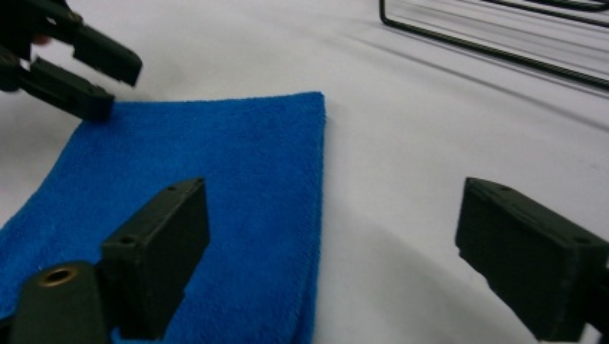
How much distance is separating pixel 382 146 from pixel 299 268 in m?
0.082

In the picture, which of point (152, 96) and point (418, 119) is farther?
point (152, 96)

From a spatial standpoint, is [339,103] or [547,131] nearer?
[547,131]

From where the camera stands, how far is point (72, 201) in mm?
172

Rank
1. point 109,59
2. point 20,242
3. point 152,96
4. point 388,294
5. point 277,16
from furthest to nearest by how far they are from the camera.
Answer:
point 277,16
point 152,96
point 109,59
point 20,242
point 388,294

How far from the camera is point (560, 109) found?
0.164 meters

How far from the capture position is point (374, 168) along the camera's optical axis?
16.5 cm

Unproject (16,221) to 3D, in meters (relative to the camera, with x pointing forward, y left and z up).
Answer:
(0.166, 0.153, -0.026)

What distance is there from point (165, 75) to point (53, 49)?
0.166 meters

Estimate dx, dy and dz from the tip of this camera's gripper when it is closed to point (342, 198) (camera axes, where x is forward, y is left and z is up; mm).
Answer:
(46, -11, -5)

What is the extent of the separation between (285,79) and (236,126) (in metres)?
0.060

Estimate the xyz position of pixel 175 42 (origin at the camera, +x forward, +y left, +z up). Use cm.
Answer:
(28.3, 11.6, 11.9)

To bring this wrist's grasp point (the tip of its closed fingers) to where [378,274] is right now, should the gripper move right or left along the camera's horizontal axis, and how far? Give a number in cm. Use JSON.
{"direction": "right", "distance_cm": 2.3}

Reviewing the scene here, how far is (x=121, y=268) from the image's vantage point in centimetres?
6.3

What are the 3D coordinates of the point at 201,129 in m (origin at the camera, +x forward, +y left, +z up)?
(0.192, 0.062, 0.027)

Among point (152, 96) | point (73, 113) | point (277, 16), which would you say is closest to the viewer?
point (73, 113)

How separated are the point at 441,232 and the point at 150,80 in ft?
0.798

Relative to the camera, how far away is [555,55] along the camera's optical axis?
18.6 centimetres

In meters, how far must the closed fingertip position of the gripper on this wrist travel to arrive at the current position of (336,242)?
0.042

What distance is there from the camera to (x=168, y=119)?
202 mm

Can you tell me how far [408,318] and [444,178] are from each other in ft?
0.229

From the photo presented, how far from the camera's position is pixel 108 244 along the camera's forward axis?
6.3 centimetres

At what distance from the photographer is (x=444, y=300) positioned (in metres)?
0.123

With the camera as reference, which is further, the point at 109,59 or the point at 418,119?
the point at 109,59

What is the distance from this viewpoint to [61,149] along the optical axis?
0.739 feet

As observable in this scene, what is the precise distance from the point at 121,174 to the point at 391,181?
15.3 cm

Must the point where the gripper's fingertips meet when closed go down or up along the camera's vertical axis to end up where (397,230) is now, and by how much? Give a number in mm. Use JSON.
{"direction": "down", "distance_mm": 18}
